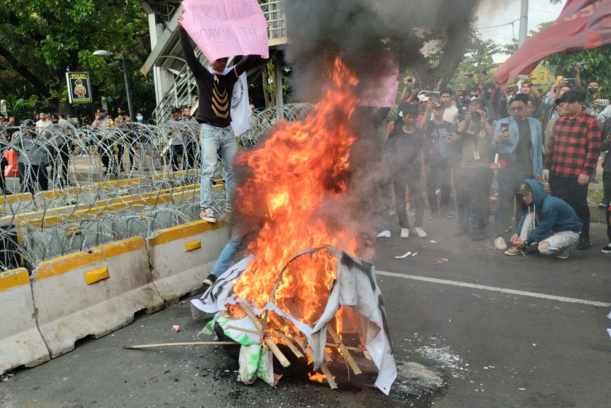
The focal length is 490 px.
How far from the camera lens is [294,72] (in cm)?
529

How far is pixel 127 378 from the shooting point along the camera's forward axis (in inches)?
153

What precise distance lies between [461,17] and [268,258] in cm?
275

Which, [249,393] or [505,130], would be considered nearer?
[249,393]

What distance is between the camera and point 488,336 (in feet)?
14.6

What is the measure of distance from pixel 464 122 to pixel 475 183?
1.05 metres

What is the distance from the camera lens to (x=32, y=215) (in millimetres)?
6086

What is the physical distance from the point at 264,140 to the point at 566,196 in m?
5.07

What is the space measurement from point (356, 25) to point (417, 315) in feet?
9.45

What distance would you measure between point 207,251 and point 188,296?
66cm

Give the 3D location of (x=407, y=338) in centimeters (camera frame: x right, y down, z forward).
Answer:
(93, 122, 446)

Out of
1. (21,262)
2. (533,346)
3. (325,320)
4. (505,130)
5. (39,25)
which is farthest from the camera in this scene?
(39,25)

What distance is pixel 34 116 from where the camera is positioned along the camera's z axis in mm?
31531

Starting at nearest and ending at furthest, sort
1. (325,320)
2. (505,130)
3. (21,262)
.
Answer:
(325,320) < (21,262) < (505,130)

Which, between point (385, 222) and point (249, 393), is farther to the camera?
point (385, 222)

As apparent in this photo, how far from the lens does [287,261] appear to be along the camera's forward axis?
429 centimetres

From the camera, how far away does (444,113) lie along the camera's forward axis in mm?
9367

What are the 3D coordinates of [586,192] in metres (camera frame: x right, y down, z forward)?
(4.12, -0.17, 7.20)

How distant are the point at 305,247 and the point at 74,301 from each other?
2.26 meters

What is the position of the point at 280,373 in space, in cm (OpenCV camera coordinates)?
(-19, 130, 376)

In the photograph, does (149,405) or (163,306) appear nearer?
(149,405)

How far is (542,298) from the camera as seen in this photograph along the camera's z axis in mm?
5387

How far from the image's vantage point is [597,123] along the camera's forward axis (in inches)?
276
